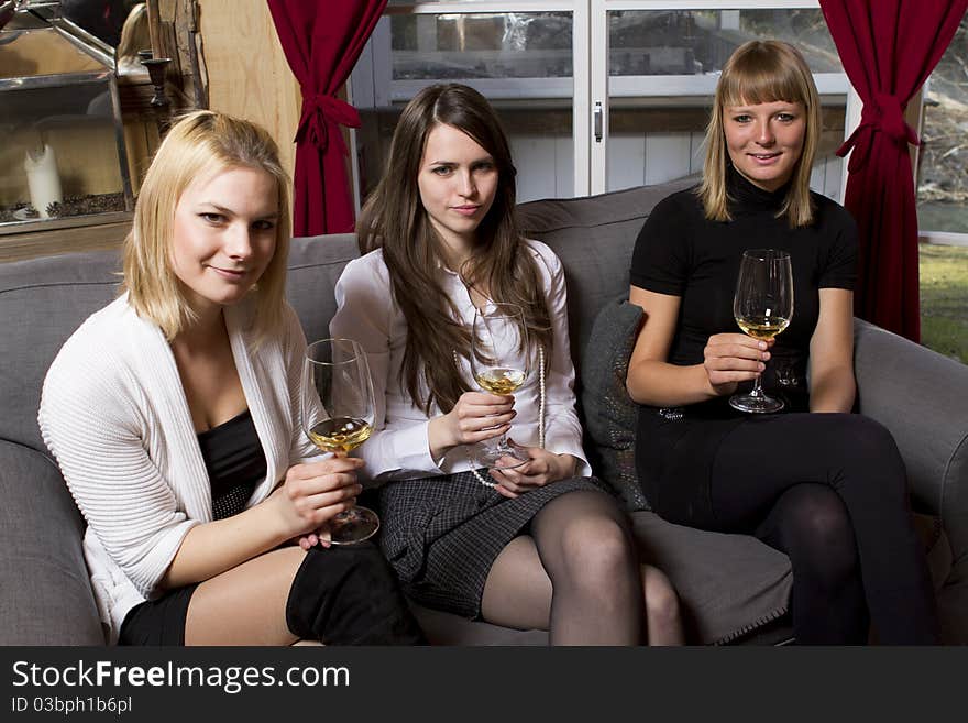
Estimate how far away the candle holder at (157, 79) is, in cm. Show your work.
Edges: (156, 58), (156, 108)
Real span ≈ 14.4 cm
Span in the image = 108 - 58 = 50 px
Focal length ≈ 1020 px
Distance from the camera = focal length · real span / span in the image = 1020 · 14.4 / 50 = 293.8 cm
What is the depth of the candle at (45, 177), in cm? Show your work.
Edges: (39, 151), (49, 217)
Real span ≈ 19.3 cm
Span in the image = √((49 - 39)² + (217 - 151)²) = 67 px
Distance from the camera = focal length · real span / span in the image = 1020 · 19.3 / 67 = 293.8 cm
